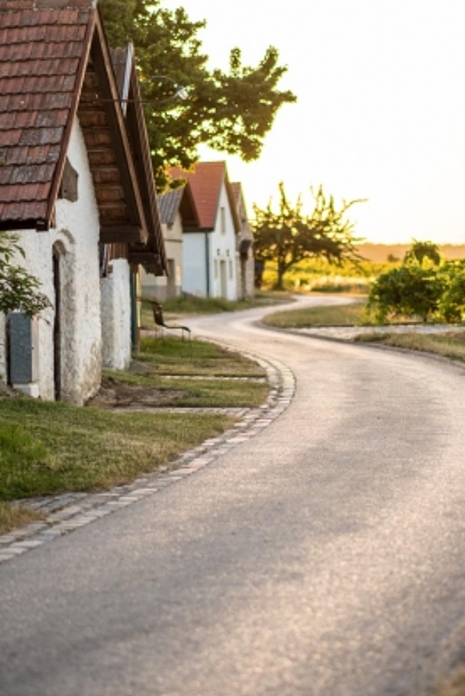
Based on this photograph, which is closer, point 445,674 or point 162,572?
point 445,674

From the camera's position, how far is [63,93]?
1790 cm

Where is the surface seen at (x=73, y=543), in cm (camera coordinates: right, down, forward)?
(-111, 137, 896)

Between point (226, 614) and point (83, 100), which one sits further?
point (83, 100)

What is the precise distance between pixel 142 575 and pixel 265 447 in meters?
6.50

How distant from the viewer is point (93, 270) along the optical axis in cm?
2152

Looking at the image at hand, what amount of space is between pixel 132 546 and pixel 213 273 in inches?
2154

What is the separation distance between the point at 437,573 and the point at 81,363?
1316 centimetres

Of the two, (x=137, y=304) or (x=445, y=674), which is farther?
(x=137, y=304)

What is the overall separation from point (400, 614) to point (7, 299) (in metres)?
7.61

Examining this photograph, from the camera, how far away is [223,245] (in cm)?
6604

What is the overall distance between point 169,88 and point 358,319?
15704mm

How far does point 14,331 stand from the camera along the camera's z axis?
17.2 metres

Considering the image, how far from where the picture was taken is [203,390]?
20.9 metres

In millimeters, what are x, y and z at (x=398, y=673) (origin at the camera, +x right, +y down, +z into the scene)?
(720, 1413, 5497)

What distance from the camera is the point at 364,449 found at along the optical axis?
13.8 meters

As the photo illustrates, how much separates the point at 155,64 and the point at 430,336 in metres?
10.1

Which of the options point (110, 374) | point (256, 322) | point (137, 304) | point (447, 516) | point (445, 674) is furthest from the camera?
point (256, 322)

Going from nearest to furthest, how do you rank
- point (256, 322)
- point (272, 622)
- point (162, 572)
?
1. point (272, 622)
2. point (162, 572)
3. point (256, 322)

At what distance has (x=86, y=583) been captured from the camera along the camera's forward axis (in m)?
7.61

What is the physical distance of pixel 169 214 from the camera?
58.2 m

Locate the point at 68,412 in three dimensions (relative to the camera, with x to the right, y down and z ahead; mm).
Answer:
(-2058, 805, 16128)

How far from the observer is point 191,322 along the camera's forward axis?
1827 inches
